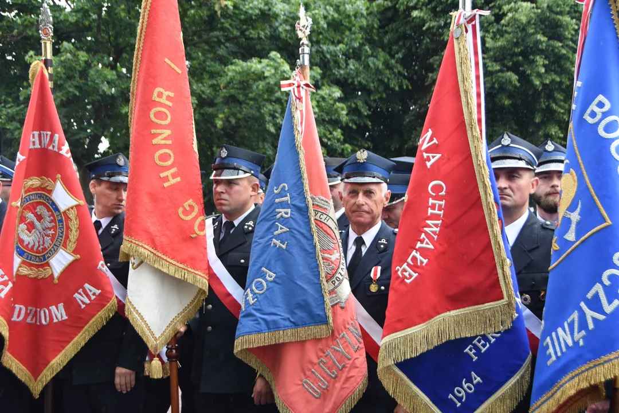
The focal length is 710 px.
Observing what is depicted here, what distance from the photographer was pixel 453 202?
3.44 metres

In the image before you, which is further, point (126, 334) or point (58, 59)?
point (58, 59)

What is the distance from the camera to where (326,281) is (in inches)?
157

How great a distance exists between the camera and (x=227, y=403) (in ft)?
14.9

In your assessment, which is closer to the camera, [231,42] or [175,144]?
[175,144]

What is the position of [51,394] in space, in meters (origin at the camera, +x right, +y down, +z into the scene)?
(-1.75, 1.27, 4.82)

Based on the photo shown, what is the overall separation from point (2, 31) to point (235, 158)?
8020 millimetres

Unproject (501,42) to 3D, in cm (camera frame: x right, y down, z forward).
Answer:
(317, -271, 1177)

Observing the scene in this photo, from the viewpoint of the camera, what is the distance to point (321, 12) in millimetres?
12102

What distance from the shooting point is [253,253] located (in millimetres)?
4176

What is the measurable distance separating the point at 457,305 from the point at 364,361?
836 millimetres

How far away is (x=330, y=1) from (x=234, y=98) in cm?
261

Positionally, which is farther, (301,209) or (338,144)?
(338,144)

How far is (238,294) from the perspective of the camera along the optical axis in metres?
4.52

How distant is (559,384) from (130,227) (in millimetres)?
2462

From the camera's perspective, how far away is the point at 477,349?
3447 millimetres

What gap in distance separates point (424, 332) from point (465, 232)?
0.52 m

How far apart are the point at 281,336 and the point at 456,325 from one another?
1.05 meters

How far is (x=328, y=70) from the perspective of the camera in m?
12.9

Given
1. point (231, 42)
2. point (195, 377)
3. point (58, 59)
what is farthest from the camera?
point (231, 42)

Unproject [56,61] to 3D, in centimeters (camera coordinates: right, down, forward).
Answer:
(-371, -212, 1043)

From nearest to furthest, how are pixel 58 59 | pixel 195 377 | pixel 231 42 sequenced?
pixel 195 377, pixel 58 59, pixel 231 42

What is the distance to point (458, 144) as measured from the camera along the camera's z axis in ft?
11.4
